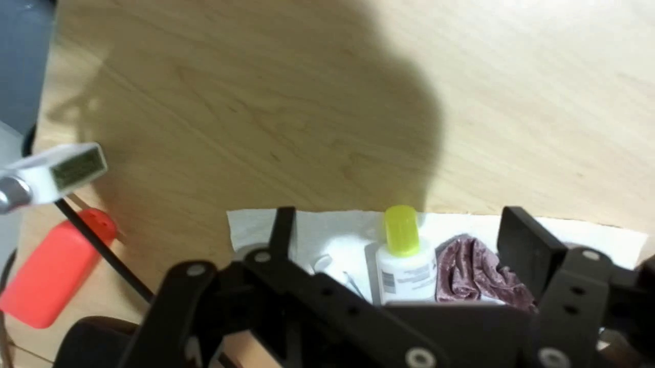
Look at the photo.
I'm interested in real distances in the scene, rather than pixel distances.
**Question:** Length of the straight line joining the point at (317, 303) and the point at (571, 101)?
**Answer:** 0.213 meters

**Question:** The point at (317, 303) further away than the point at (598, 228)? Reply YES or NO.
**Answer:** NO

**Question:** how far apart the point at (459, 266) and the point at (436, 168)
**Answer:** 0.073 meters

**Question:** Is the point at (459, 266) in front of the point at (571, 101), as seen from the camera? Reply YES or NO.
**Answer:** NO

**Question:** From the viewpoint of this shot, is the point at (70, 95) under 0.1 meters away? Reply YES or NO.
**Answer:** NO

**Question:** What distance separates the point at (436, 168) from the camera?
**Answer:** 0.249 meters

